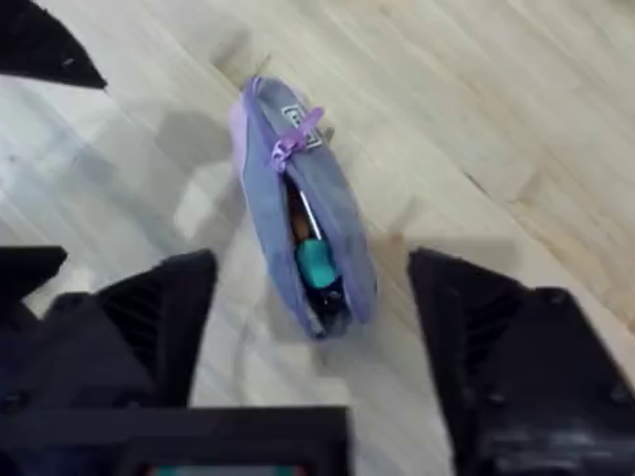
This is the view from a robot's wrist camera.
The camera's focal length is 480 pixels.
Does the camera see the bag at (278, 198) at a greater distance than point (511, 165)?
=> No
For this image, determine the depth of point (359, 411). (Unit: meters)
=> Roughly 0.437 meters.
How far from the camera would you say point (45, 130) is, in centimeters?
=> About 45.3 centimeters from the camera.
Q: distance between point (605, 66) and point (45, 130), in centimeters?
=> Just about 51.7 centimeters.
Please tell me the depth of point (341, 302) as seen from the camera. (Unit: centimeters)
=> I'd estimate 40.1 centimeters.
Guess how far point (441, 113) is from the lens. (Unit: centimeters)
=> Around 43.8 centimeters.
